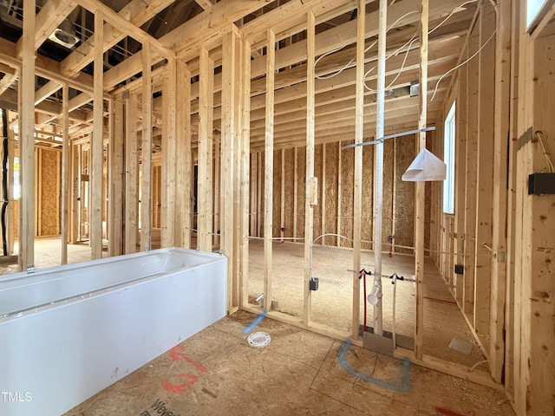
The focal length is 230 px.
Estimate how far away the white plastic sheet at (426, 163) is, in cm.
158.1
